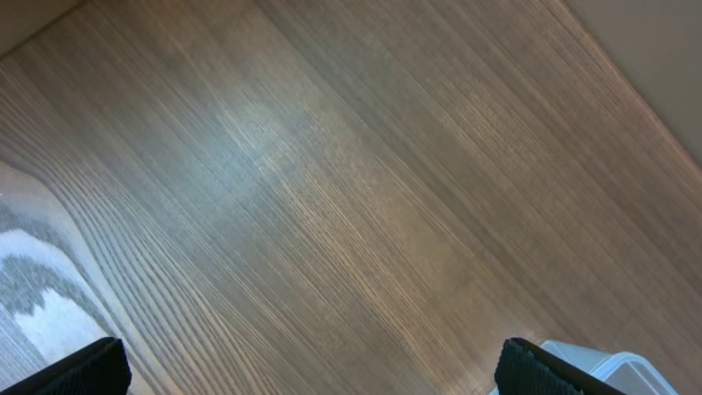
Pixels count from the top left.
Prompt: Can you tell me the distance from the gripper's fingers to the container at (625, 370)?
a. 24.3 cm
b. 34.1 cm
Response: b

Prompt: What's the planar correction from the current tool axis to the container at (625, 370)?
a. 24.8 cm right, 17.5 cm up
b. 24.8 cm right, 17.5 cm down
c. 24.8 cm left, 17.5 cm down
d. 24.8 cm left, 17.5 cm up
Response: b

